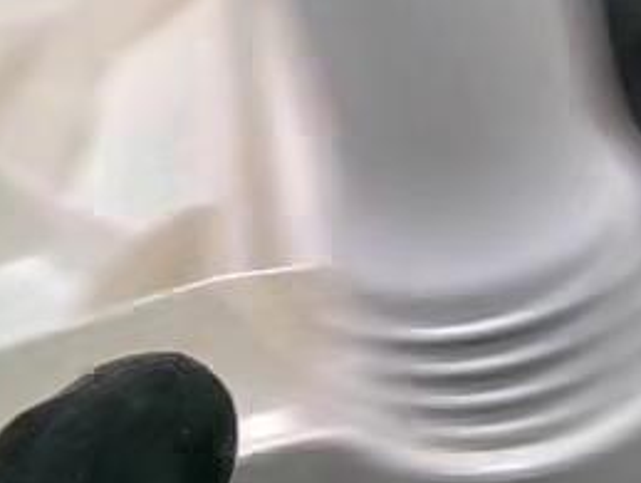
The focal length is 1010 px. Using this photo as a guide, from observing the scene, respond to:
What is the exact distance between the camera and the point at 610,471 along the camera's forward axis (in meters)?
0.159

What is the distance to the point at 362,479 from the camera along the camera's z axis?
17.2 cm

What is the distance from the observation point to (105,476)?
0.251 feet

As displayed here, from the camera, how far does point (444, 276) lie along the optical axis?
5.71 inches

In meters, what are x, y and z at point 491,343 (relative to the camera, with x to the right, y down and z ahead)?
(0.026, 0.015, 0.148)

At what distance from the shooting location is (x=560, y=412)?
155 mm

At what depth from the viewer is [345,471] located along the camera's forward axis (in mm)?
173

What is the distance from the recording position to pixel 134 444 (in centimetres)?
8.2

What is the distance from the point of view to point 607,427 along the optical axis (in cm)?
15.6

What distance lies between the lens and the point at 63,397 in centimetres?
8.9
